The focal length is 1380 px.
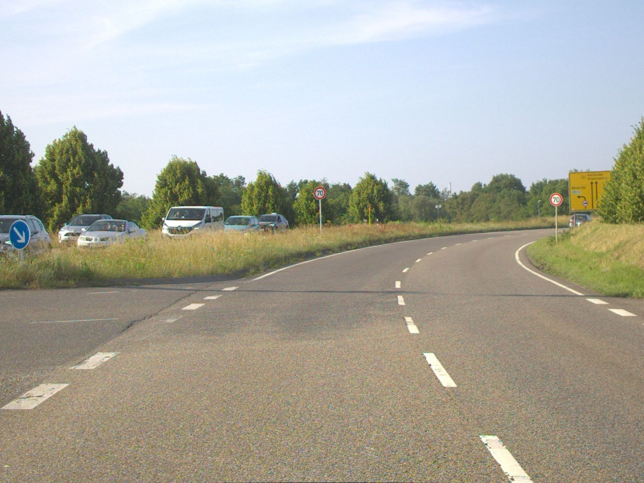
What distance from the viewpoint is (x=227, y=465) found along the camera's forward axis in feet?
27.9

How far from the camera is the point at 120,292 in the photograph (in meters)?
26.2

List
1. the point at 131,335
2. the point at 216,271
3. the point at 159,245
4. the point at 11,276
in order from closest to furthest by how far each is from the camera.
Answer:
the point at 131,335 < the point at 11,276 < the point at 216,271 < the point at 159,245

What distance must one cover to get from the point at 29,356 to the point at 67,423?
15.8 feet

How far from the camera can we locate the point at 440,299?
2567 cm

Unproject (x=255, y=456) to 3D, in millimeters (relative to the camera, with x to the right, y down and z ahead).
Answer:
(-424, 1365, 8837)

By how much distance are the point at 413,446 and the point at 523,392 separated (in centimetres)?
324

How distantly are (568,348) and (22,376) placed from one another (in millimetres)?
6734

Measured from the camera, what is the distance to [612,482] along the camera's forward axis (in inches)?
321

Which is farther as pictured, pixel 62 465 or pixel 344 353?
pixel 344 353

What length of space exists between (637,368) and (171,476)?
7518mm

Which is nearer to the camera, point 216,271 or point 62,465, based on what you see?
point 62,465

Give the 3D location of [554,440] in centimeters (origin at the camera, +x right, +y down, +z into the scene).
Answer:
(161, 137, 958)

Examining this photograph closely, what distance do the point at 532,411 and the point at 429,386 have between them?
1793mm

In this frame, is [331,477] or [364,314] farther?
[364,314]

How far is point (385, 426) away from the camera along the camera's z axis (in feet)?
33.0

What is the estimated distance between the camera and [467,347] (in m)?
16.4

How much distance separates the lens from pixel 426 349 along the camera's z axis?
1597cm

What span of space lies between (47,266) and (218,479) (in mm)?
20691

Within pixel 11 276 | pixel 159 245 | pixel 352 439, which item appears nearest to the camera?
pixel 352 439

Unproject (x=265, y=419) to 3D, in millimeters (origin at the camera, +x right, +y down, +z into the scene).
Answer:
(-427, 1327, 10371)

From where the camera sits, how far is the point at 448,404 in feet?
37.0

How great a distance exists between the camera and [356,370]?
13771 millimetres
